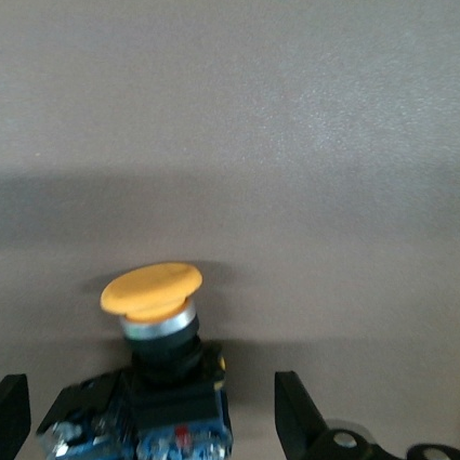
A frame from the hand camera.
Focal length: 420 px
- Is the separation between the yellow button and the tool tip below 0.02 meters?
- No.
